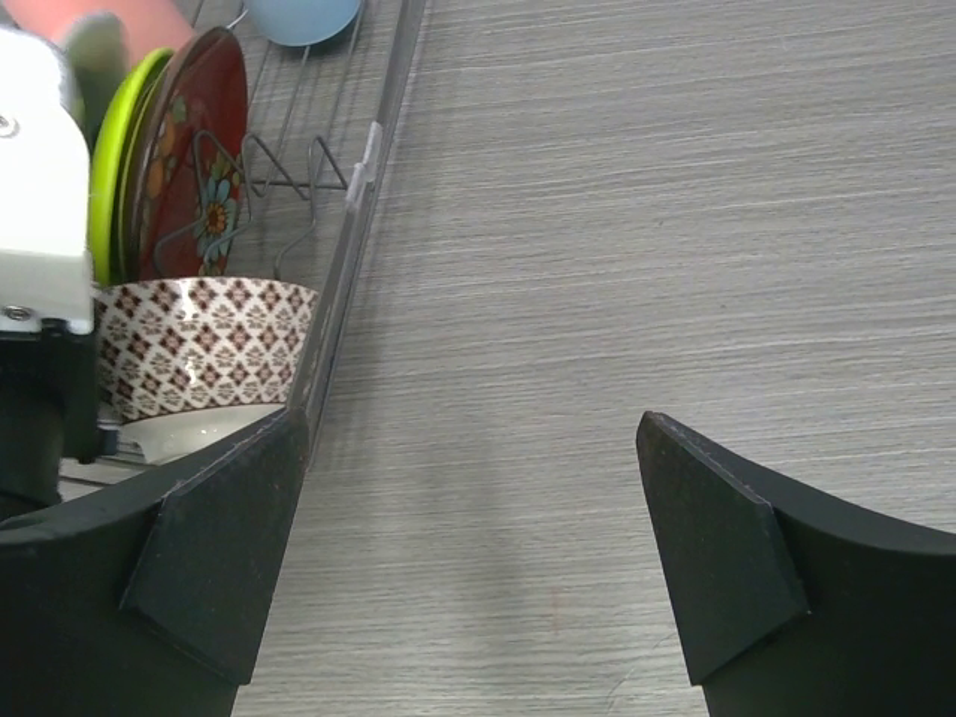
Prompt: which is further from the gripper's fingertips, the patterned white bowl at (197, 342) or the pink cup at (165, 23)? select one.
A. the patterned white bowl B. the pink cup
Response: B. the pink cup

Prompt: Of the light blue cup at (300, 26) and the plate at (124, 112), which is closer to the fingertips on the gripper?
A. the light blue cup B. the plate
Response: B. the plate

